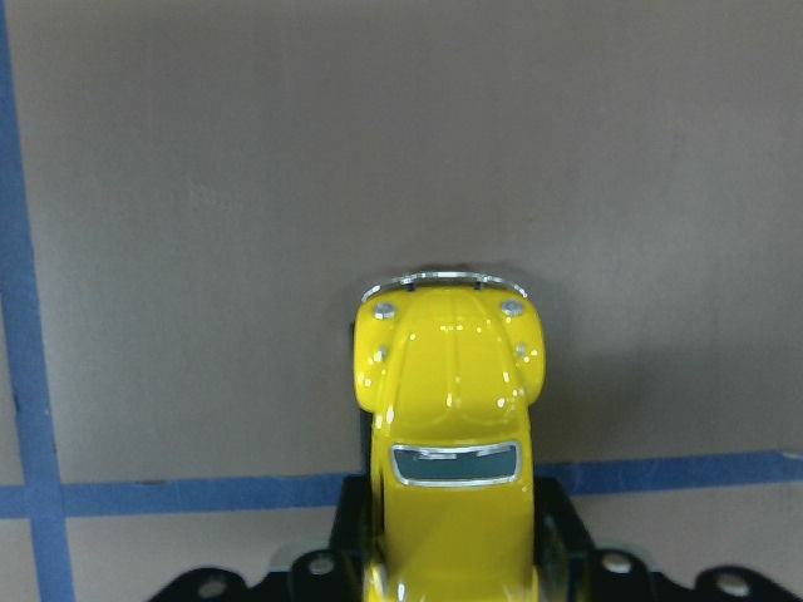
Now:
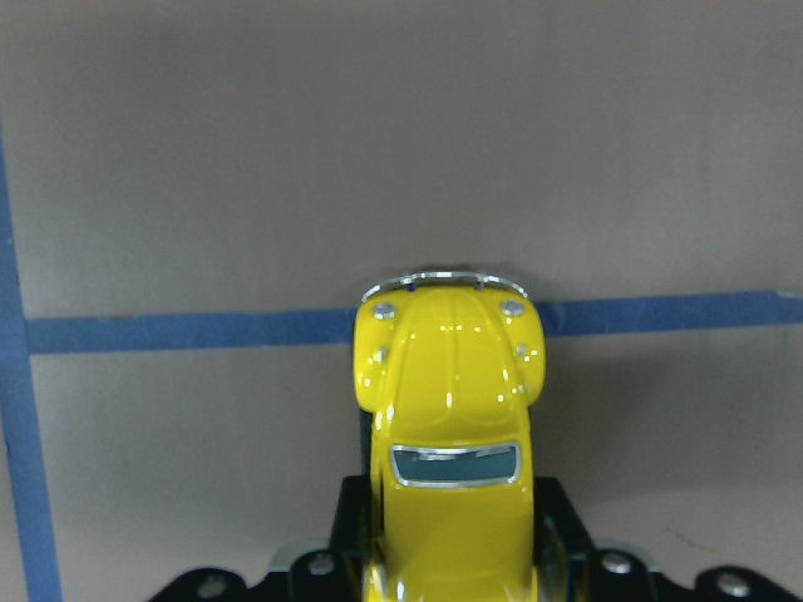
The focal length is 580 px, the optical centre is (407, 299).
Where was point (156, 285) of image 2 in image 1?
[184, 433]
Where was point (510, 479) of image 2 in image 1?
moved
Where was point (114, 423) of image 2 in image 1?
[142, 563]
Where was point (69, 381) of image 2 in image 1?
[98, 524]
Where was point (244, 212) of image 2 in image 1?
[270, 365]
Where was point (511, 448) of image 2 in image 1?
moved
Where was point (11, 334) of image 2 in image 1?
[42, 480]
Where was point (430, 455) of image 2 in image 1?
moved
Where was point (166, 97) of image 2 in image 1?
[196, 257]
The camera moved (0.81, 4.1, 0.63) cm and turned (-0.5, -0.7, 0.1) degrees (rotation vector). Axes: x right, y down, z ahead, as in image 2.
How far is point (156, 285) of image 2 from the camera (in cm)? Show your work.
Match in image 1: (184, 433)
Lens distortion: small
With the camera's turn undone = (184, 433) rotated by (0.5, 0.7, -0.1) degrees = (193, 427)
Shift in y = 427 - 285 = 142 px
Pixels from centre = 427 - 299 = 128 px
Depth = (focal length * move down - pixels from centre * move ahead) / shift = (580 * 4.1 - 128 * 0.63) / 142 = (2378 - 80.64) / 142 = 2297.36 / 142 = 16.2 cm
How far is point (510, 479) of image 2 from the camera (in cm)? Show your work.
Match in image 1: it moved, so can't triangulate
Estimated depth ~ 13.4 cm
